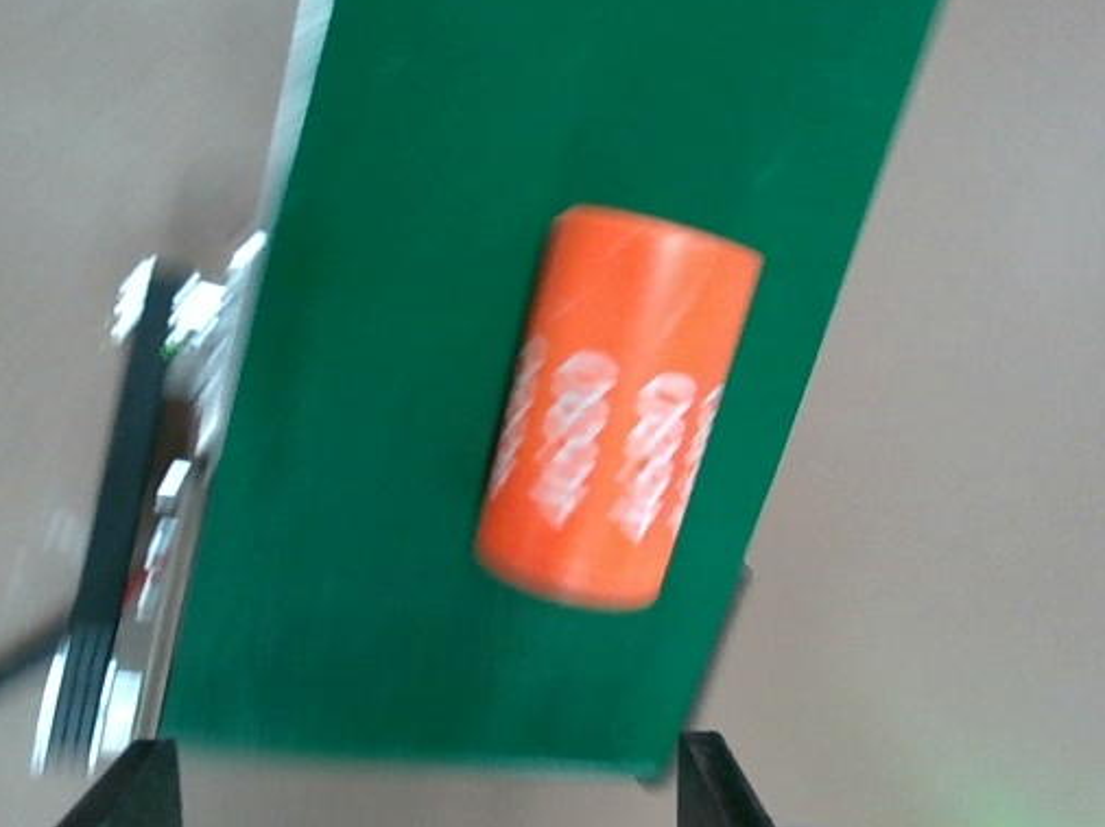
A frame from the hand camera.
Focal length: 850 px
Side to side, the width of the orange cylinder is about 4.8 cm.
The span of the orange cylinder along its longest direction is 9.3 cm.
